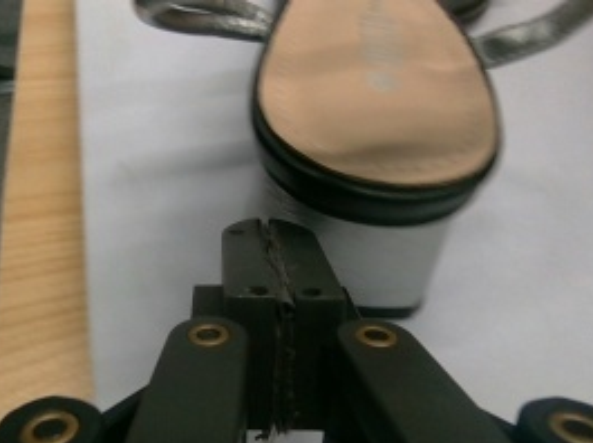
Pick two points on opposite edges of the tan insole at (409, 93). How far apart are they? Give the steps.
Real size ≈ 4.9 cm
Opposite edges: (258, 93), (491, 93)
Size in the image = 491 − 258 = 233 px
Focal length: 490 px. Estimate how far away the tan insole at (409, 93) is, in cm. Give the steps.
Depth = focal length × real size ÷ size in the image = 490 × 4.9 ÷ 233 = 10.3 cm
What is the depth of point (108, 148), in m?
0.161
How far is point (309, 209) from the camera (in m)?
0.095
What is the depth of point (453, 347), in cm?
12.7
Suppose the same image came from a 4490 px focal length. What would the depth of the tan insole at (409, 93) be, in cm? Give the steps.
Depth = focal length × real size ÷ size in the image = 4490 × 4.9 ÷ 233 = 94.4 cm
